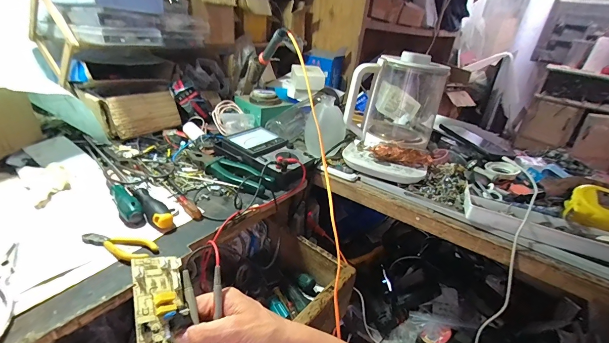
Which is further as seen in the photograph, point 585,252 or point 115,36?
point 115,36

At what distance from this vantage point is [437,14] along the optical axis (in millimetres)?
1494

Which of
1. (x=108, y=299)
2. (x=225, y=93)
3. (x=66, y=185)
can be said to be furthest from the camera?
(x=225, y=93)

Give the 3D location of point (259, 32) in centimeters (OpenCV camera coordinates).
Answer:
(-13.8, -42.4, 94.7)

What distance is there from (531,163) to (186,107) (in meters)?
0.736

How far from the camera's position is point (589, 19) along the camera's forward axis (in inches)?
80.06

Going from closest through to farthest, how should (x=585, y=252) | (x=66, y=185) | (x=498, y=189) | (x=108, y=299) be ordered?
(x=108, y=299), (x=585, y=252), (x=66, y=185), (x=498, y=189)

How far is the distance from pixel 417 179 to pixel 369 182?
3.53 inches

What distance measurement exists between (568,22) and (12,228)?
9.162 ft

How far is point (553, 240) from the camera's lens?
0.459m

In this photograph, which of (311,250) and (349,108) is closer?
(311,250)

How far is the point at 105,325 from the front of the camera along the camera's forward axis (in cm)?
43.6

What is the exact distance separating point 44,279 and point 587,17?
9.724 feet

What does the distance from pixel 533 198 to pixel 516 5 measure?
229.4 cm

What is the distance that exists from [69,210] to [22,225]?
0.056 meters

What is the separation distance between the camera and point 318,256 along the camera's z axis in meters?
0.565

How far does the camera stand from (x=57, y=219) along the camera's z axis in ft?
1.469

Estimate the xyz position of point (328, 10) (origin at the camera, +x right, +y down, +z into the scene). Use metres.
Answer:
(0.085, -0.557, 1.076)

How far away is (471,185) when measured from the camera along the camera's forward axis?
0.555m

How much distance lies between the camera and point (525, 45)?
90.83 inches

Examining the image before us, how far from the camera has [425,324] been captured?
0.730m

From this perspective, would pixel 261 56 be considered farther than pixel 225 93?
No

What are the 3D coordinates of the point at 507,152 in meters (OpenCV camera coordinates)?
(0.452, -0.043, 0.692)
